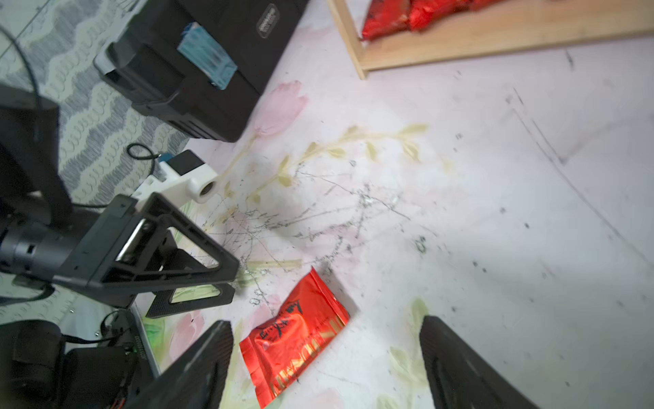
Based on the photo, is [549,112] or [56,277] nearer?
[56,277]

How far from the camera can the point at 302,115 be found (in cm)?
33.9

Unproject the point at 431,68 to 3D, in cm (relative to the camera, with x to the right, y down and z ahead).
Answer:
(11.9, -13.5, 25.2)

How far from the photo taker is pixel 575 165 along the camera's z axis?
15.9cm

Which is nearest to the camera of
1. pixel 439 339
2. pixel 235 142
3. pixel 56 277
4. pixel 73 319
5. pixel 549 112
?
pixel 439 339

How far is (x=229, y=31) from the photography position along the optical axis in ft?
1.132

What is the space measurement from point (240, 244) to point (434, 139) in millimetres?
252

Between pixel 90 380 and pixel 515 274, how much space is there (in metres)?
0.433

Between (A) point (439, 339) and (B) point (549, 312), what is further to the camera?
(B) point (549, 312)

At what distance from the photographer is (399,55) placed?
0.825 feet

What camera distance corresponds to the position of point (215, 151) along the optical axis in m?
0.431

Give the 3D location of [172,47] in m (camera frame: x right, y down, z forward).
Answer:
(-0.196, -0.184, 0.296)

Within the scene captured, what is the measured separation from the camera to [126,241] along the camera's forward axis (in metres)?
0.146

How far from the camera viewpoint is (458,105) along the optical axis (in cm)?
22.0

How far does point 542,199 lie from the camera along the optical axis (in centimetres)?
16.1

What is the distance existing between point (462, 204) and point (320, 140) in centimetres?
18.1

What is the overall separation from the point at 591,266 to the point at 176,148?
2.206 ft
